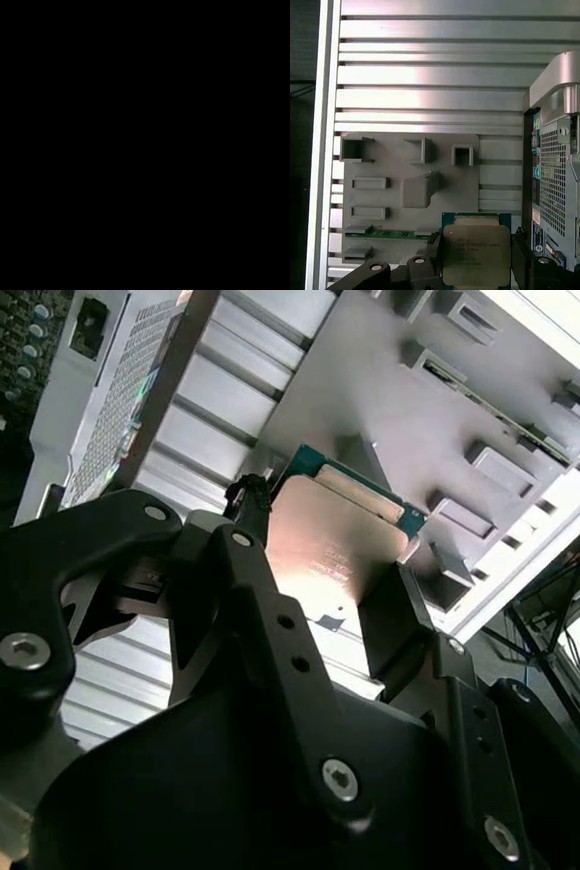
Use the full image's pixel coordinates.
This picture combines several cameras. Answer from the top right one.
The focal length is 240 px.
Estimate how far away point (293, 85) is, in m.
1.188
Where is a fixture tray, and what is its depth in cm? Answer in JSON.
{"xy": [409, 188], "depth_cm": 24.1}
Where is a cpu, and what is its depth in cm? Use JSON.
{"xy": [475, 253], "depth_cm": 15.1}
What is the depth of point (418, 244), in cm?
37.5
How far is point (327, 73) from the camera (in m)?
0.404
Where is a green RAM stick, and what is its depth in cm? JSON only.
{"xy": [384, 232], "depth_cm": 36.4}
